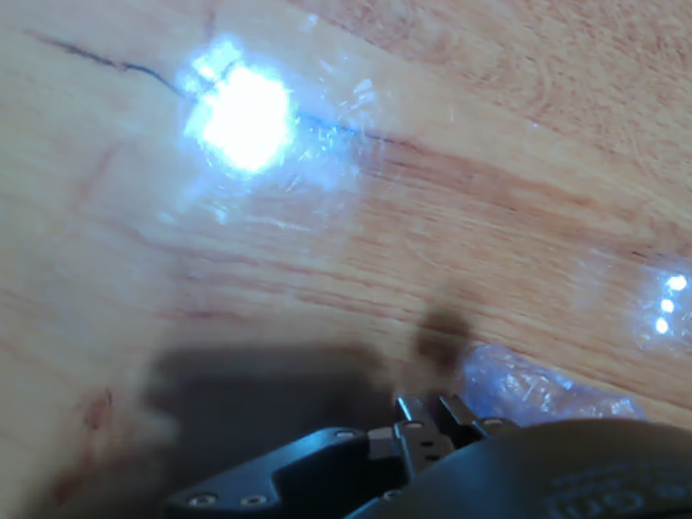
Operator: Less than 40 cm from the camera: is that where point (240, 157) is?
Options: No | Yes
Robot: Yes
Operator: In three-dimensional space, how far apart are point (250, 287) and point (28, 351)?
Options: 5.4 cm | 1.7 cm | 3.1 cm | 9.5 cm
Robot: 9.5 cm
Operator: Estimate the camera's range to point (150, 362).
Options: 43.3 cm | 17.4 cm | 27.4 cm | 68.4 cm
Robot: 27.4 cm
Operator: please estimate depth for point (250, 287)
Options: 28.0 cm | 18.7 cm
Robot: 28.0 cm
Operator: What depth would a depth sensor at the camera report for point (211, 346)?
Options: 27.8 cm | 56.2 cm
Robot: 27.8 cm
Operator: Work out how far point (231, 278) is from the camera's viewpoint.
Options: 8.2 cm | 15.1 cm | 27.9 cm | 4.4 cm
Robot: 27.9 cm
